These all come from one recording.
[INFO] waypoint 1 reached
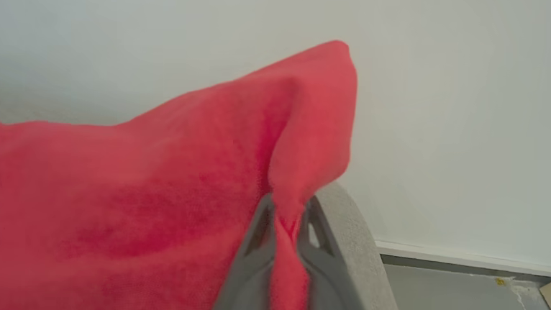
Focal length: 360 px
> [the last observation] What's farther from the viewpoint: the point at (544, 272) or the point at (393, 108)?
point at (544, 272)
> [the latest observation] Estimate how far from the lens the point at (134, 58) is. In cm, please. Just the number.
36.0
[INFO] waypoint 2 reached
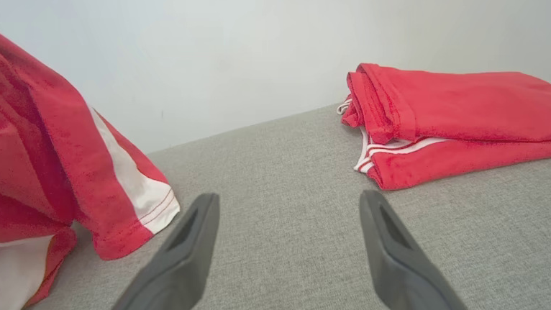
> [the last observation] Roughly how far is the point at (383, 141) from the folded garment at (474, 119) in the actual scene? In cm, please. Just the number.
7.5
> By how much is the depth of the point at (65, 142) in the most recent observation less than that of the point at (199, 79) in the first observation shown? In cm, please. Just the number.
14.1
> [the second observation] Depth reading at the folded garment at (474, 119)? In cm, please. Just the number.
27.5
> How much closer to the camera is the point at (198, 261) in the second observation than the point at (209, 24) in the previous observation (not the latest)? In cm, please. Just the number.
25.7
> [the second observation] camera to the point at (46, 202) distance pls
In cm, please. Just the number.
23.7
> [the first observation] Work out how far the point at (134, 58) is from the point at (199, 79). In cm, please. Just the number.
6.3
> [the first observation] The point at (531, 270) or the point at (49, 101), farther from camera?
point at (531, 270)
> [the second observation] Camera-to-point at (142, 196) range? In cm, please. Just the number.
28.3
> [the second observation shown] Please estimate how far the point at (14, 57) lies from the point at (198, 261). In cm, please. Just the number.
21.7
